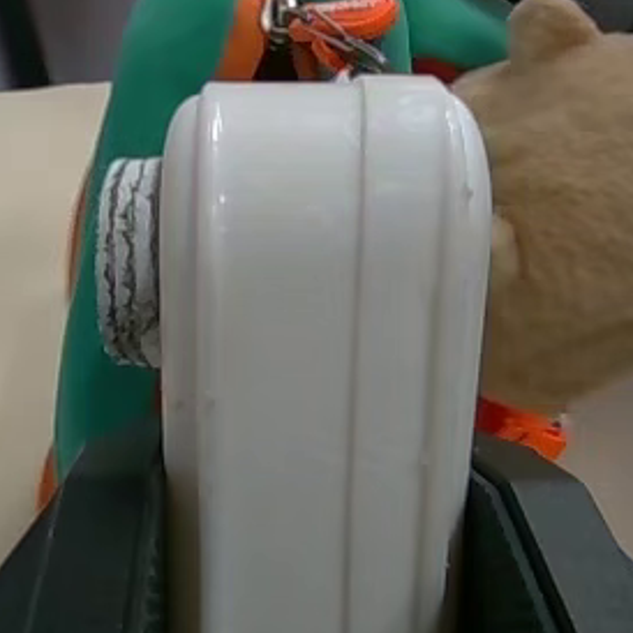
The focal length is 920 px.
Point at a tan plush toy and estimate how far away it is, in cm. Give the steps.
Pixel: (615, 135)
Edges: (592, 23), (627, 372)
Span in pixels = √((627 − 592)² + (372 − 23)²) = 351 px
Physical span ≈ 7.0 cm
Depth = focal length × physical span / span in pixels = 920 × 7.0 / 351 = 18.3 cm
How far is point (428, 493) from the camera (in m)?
0.073
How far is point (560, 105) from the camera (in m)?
0.177
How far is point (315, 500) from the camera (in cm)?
7.4
